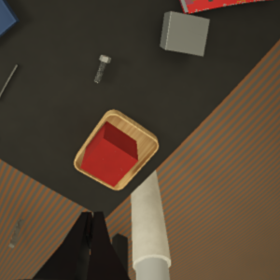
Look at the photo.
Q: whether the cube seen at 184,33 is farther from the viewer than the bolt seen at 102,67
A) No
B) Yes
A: A
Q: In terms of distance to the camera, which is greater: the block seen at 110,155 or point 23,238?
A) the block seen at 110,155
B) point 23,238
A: B
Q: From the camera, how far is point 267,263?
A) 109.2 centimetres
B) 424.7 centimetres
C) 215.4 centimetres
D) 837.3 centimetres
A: C
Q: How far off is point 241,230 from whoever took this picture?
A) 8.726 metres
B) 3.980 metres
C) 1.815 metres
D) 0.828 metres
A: C
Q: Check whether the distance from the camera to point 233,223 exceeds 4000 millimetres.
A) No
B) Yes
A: A
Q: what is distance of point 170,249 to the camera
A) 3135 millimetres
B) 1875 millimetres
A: B
